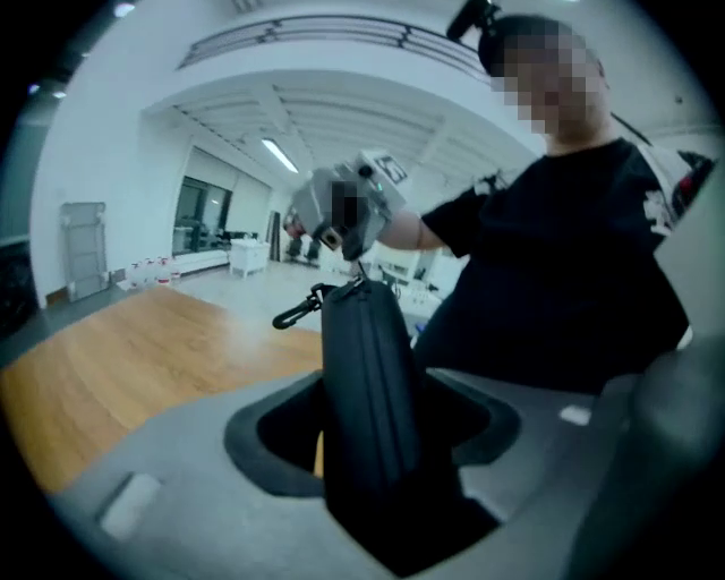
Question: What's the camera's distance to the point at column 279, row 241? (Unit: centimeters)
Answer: Approximately 510.1 cm

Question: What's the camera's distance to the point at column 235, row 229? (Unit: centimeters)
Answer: Approximately 364.4 cm

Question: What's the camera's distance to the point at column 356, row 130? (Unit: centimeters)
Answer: Approximately 170.4 cm

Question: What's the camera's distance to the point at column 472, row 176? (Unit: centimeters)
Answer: Approximately 199.4 cm

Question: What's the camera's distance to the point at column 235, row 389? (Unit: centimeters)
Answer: Approximately 28.2 cm

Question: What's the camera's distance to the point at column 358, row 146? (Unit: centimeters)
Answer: Approximately 206.0 cm

